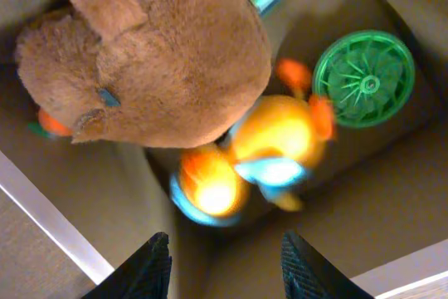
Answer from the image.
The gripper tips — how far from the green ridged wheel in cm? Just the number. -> 12.1
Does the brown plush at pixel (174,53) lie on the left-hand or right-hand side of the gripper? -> left
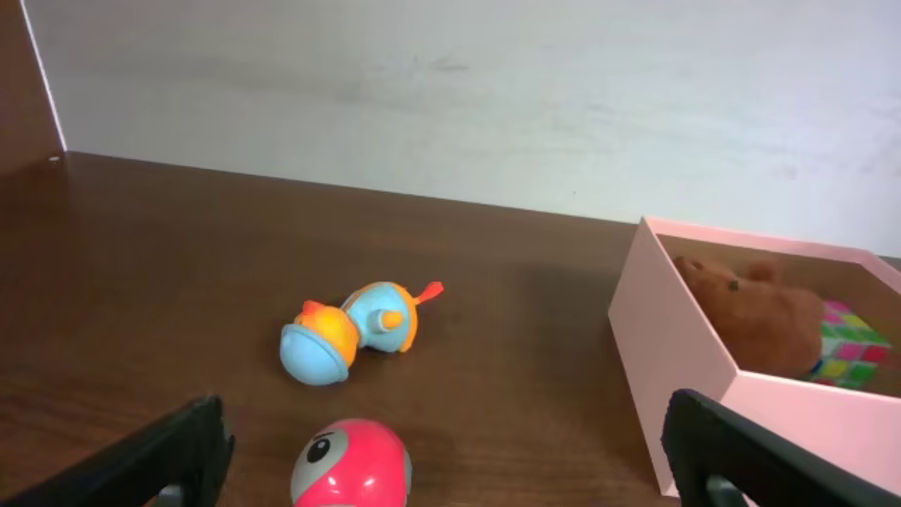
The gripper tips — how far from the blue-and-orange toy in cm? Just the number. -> 24.2
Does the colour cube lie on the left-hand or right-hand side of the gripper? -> right
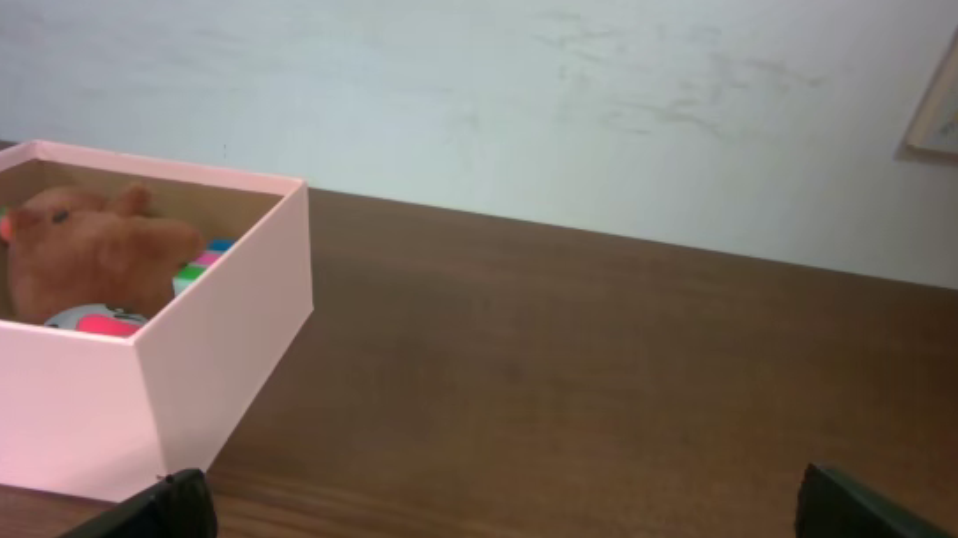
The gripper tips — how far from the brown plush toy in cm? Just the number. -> 32.9
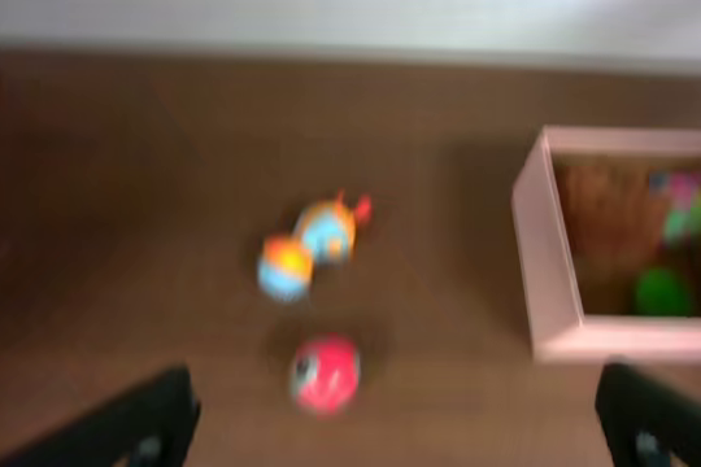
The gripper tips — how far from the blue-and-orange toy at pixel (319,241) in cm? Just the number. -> 32.3
